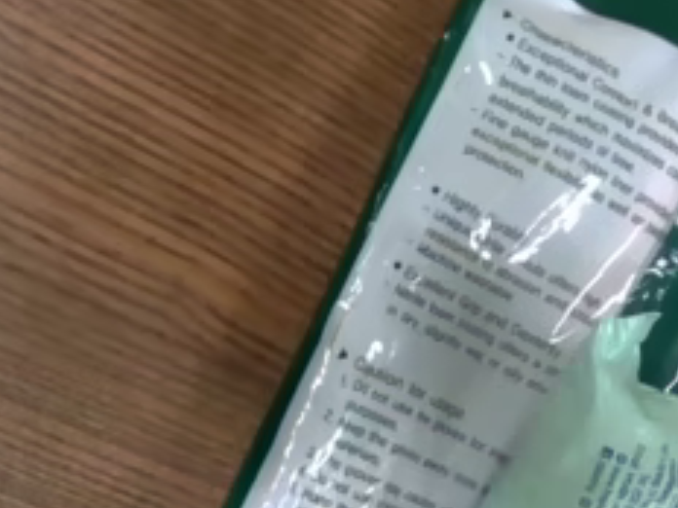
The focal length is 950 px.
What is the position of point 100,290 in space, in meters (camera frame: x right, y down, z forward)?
(-0.044, 0.007, 0.176)

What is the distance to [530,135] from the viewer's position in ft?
0.601

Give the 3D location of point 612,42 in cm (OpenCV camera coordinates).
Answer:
(5.2, -4.0, 18.6)

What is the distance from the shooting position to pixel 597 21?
0.610 feet

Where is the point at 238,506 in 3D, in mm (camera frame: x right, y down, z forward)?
(-19, 49, 179)

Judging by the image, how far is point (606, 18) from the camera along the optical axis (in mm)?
188

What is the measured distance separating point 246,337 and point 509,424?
0.054 m

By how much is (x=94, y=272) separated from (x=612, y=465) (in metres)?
0.097

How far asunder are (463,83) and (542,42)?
1.7cm

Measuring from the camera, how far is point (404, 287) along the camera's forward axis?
0.595ft

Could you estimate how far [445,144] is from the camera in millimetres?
181

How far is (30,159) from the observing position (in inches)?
6.84

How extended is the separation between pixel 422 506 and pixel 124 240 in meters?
0.077

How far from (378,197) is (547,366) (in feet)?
0.151

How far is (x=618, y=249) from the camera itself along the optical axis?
184mm

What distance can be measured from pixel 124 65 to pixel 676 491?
0.395 feet

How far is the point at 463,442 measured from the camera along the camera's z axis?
183 mm

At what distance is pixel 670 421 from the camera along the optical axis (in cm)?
15.1
